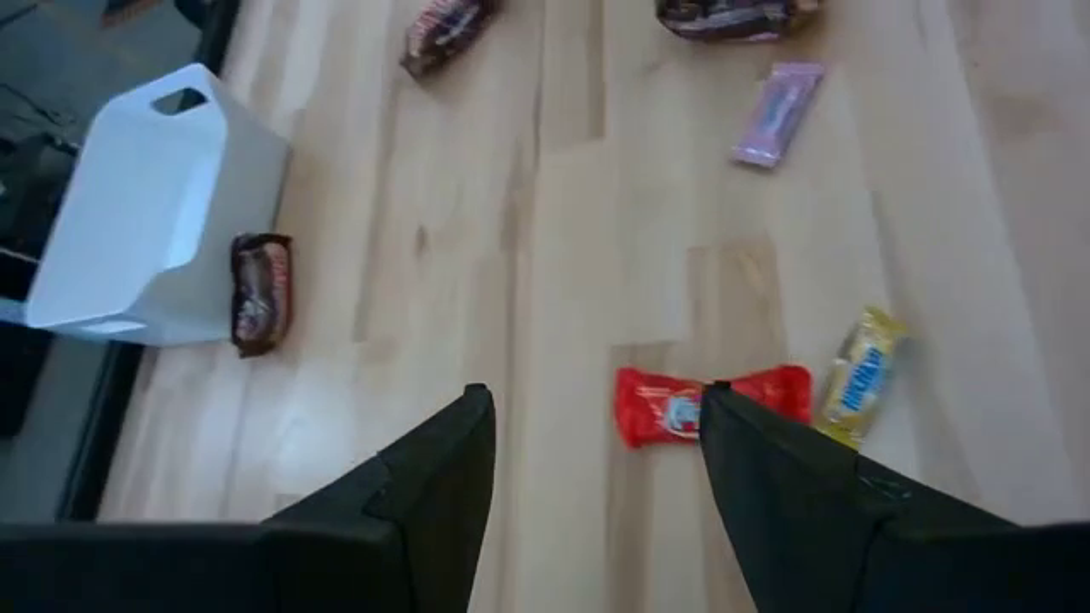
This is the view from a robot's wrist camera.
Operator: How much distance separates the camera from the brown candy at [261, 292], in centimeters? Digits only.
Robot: 37.9
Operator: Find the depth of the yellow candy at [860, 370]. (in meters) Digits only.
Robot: 0.224
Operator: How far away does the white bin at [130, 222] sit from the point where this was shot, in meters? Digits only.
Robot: 0.451
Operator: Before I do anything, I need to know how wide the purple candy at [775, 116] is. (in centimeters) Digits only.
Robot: 2.4
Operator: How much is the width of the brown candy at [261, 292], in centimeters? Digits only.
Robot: 4.0
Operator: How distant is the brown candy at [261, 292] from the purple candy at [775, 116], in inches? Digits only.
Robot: 13.4
